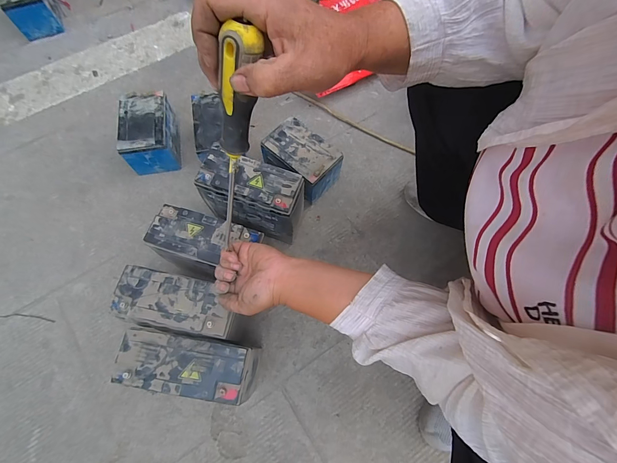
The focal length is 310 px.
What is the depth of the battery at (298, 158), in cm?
68.5
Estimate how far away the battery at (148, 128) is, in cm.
71.7
